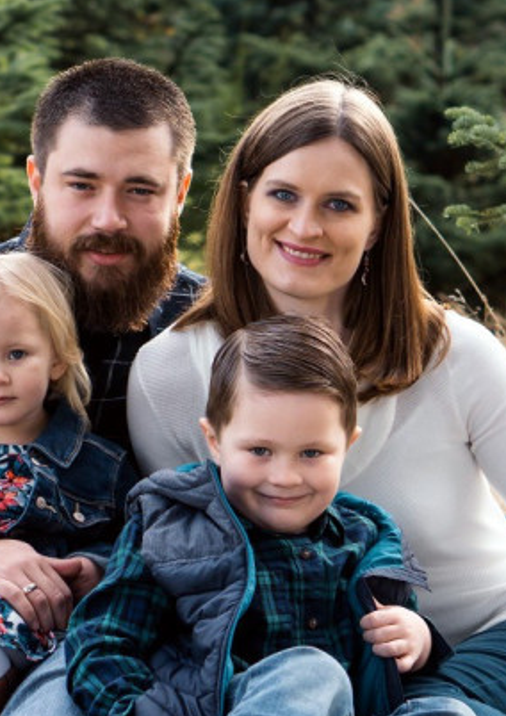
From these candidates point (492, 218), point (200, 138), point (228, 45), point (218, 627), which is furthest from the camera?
point (228, 45)

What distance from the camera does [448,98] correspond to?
29.7 feet

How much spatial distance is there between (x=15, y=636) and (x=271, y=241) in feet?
2.83

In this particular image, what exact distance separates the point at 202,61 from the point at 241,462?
7636 millimetres

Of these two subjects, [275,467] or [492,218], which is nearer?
[275,467]

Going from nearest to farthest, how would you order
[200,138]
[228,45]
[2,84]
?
[2,84]
[200,138]
[228,45]

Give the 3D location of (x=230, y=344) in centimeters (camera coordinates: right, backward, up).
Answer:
(-4, -272, 2)

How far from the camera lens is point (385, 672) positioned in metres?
2.64

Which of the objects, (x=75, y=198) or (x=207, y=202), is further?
(x=207, y=202)

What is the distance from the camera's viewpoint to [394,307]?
2.97 m

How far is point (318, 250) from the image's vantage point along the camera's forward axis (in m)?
2.91

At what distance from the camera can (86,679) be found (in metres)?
2.58

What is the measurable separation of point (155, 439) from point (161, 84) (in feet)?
2.39

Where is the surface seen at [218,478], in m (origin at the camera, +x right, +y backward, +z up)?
(-0.06, -2.72, -0.21)

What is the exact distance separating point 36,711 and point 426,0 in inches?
333

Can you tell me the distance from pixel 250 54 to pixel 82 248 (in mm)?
7890

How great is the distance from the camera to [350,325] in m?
3.02

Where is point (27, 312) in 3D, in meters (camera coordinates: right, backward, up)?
(-0.42, -2.93, 0.09)

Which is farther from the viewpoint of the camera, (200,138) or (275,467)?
(200,138)

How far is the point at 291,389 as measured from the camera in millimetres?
2611

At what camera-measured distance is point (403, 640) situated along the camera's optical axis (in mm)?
2610

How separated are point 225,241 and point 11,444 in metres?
0.57

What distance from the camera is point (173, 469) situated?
2887 mm
